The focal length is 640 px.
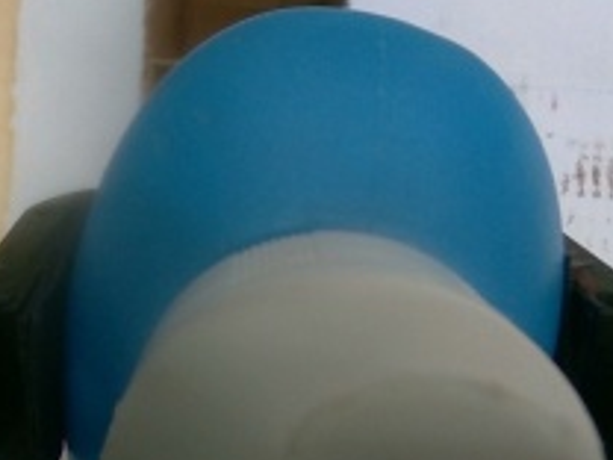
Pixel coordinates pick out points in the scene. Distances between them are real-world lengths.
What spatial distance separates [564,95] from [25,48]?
406 mm

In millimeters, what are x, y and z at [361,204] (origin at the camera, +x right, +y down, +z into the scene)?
(5, -3, 70)

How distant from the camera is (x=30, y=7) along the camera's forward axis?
0.46m

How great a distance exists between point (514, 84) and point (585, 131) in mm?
62

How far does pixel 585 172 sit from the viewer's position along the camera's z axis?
50.2 cm

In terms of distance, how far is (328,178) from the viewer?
0.228ft

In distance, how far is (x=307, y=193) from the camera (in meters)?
0.07

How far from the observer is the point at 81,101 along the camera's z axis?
1.556 feet

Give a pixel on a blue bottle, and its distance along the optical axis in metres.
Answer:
(322, 225), 0.068 metres

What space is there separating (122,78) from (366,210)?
0.45 meters

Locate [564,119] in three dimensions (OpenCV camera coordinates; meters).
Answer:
(0.185, -0.082, 0.495)

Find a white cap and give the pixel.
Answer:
(352,417)

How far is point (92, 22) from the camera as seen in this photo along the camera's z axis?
0.47 meters

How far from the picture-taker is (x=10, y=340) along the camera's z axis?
6.5 centimetres

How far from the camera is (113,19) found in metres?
0.47
